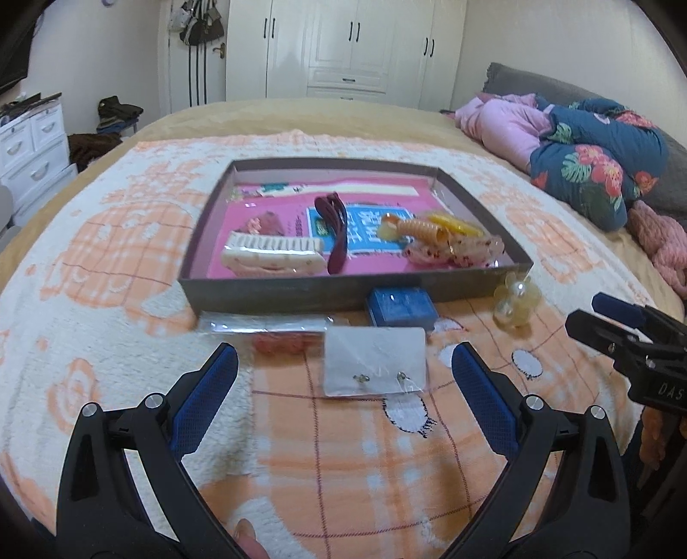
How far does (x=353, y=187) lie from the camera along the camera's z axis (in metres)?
0.345

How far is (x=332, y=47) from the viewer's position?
1.818m

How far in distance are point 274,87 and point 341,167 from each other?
240.8 centimetres

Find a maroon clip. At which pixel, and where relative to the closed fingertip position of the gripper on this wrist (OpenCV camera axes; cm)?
[341, 238], offset (-0.1, -6.3, 8.2)

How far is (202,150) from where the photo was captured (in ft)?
1.434

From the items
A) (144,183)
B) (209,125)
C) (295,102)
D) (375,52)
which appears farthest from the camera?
(375,52)

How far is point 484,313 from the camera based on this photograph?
20.5 centimetres

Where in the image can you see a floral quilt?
[601, 172]

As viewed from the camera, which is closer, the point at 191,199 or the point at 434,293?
the point at 434,293

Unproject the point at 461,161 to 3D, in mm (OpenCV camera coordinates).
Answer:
(286, -270, 554)

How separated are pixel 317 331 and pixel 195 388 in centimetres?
8.6

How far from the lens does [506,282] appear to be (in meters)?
0.197

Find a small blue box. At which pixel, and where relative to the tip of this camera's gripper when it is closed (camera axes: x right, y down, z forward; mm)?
[402, 306], offset (39, -13, 38)

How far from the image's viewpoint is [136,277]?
18.6cm

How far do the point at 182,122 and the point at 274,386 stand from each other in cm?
103.6

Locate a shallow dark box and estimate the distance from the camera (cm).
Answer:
(344, 289), 17.3 cm

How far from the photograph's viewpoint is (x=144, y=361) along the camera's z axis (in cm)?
13.2

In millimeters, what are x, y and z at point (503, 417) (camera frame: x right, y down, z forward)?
(49, 44, 61)

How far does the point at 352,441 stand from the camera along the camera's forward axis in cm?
12.1

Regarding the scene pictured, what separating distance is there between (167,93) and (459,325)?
11.782ft
